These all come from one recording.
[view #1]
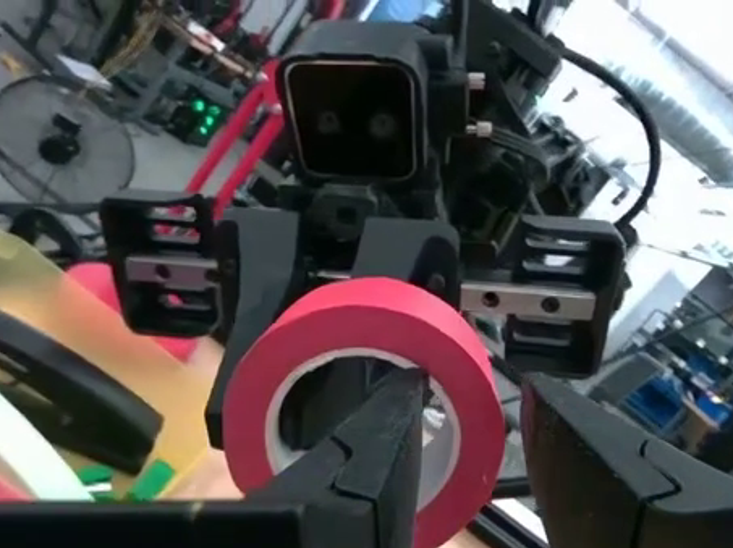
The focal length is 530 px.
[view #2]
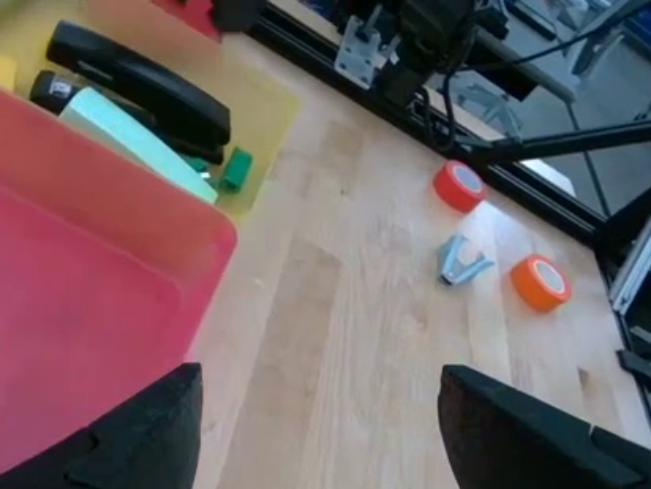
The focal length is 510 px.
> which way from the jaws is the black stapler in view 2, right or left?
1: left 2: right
1
